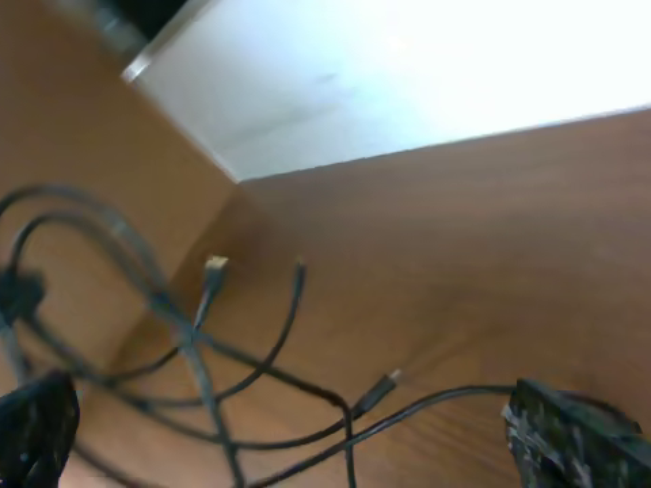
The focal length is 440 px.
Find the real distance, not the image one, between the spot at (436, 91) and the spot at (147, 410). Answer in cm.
69.7
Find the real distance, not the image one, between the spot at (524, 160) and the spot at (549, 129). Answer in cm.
5.5
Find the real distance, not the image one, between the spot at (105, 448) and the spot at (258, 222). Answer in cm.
51.4
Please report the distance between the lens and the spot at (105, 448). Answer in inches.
29.8
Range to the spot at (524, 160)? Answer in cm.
56.4
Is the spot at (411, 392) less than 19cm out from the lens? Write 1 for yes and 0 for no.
0
